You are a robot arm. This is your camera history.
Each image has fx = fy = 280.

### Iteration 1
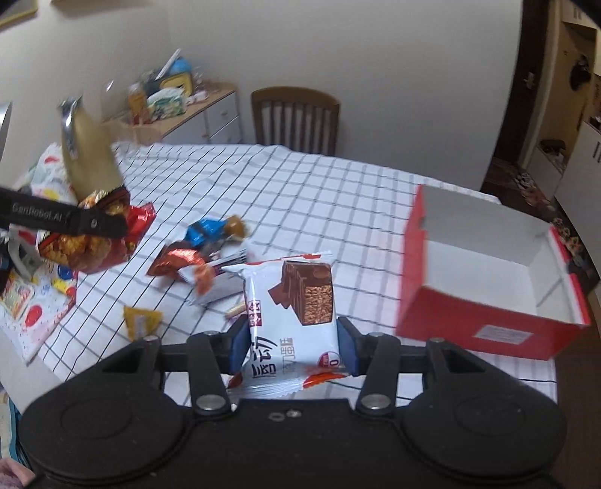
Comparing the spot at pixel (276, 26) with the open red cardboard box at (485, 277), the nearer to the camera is the open red cardboard box at (485, 277).
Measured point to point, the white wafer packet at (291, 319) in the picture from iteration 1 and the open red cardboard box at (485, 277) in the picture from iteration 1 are 0.42 m apart.

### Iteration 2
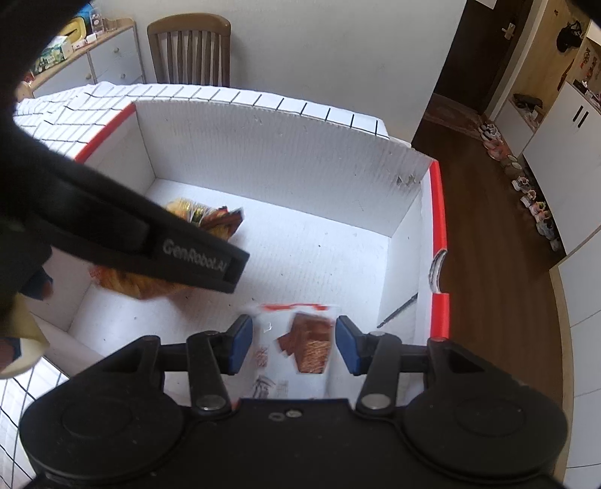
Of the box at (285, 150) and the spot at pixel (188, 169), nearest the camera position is the box at (285, 150).
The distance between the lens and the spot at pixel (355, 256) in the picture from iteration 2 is 0.26 m.
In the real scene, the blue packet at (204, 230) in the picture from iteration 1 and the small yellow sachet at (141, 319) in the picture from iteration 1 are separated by 0.16 m, point to point.
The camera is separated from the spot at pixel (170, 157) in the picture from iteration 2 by 0.25 m.
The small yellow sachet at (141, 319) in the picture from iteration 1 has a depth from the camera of 0.32 m.
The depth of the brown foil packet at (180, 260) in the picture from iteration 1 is 0.37 m.
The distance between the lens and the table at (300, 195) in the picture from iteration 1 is 0.55 m.
